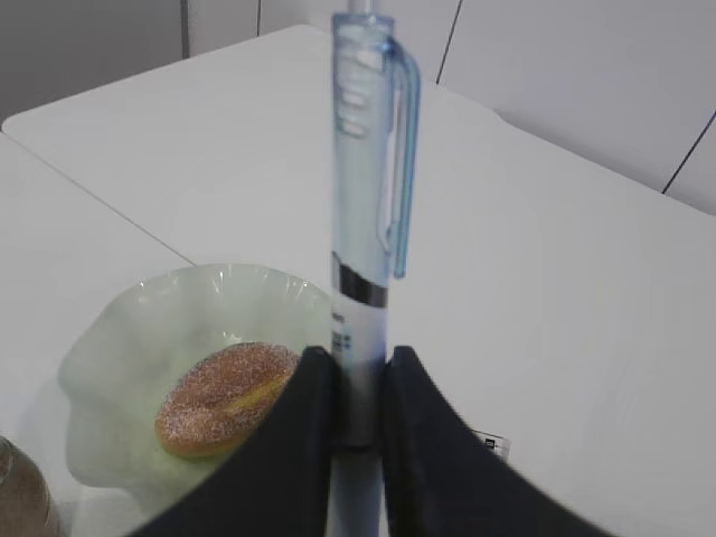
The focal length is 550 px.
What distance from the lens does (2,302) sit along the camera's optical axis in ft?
1.538

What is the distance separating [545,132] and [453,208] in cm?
31.0

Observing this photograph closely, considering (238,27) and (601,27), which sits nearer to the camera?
(601,27)

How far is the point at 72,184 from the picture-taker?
23.60 inches

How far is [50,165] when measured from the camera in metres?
0.619

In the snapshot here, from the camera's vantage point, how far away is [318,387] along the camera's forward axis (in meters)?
0.097

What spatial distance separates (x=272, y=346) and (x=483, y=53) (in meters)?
0.677

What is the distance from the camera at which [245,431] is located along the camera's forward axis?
1.220 ft

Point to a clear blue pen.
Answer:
(360,201)

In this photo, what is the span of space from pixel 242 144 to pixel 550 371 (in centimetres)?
46.0

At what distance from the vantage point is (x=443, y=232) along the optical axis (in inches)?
25.74

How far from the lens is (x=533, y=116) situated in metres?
0.901

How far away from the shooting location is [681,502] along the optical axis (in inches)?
17.32

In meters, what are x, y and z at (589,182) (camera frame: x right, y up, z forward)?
(0.331, 0.093, 0.799)

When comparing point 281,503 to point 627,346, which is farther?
point 627,346

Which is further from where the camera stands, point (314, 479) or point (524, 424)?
point (524, 424)

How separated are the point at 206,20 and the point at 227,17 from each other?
68 mm

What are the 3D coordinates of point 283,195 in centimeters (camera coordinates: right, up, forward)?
(-9.1, 6.1, 65.1)
